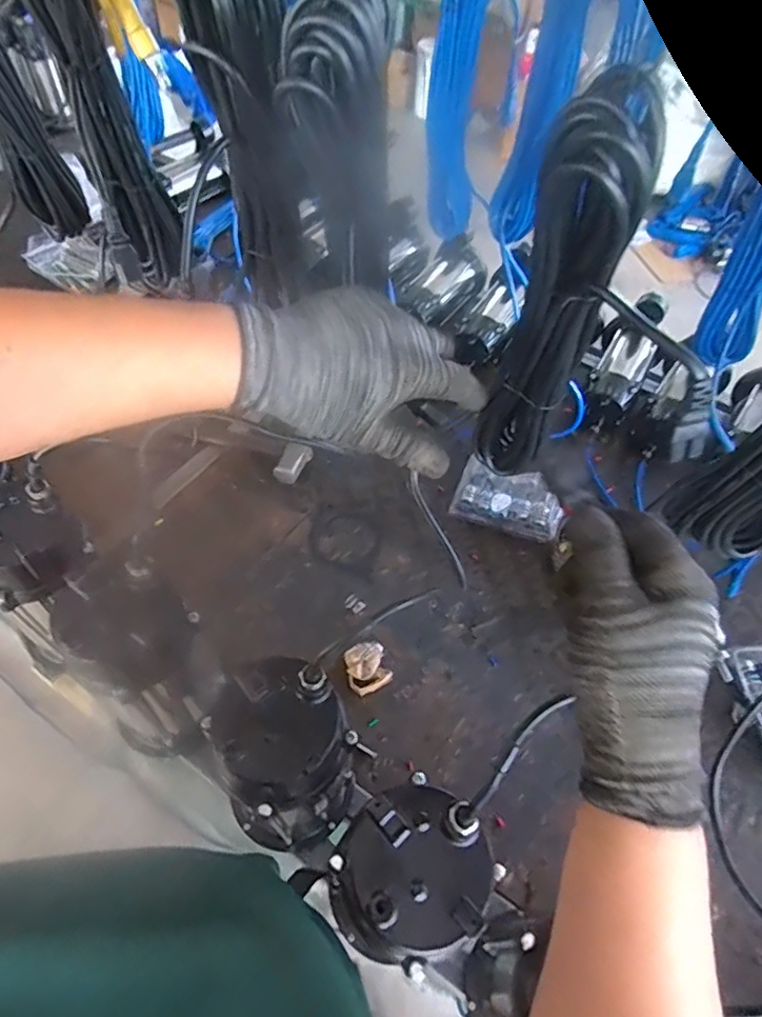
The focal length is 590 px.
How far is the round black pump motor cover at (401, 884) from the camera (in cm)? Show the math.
Endpoints: (410, 780), (412, 960)
Real size ≈ 14.1 cm
Size in the image = √((412 - 410)² + (960 - 780)²) = 180 px
Distance from the camera = focal length × real size / size in the image = 590 × 14.1 / 180 = 46.2 cm
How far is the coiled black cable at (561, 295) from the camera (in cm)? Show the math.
Endpoints: (623, 66), (522, 473)
Real size ≈ 33.1 cm
Size in the image = √((623 - 522)² + (473 - 66)²) = 419 px
Distance from the camera = focal length × real size / size in the image = 590 × 33.1 / 419 = 46.6 cm
